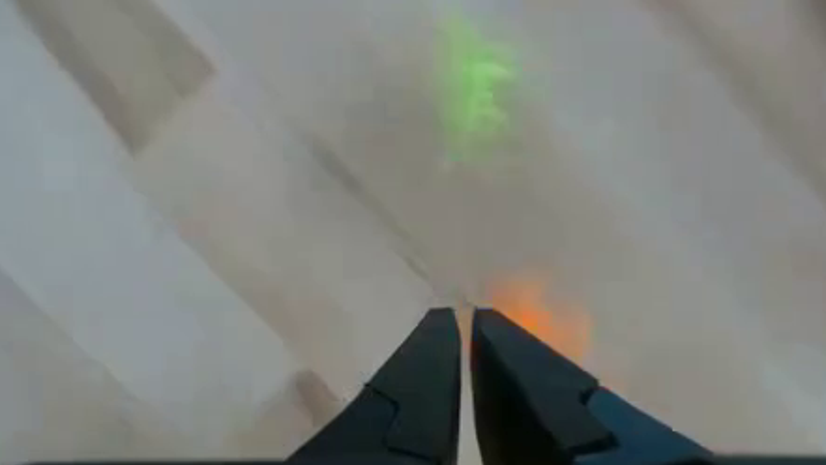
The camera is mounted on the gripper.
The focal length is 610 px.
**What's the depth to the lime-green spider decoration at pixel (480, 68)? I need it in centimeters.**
About 14 cm.

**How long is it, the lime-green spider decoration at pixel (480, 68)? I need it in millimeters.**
Around 27 mm, longest side.

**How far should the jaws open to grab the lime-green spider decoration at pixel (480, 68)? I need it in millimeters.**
Looks like 13 mm.

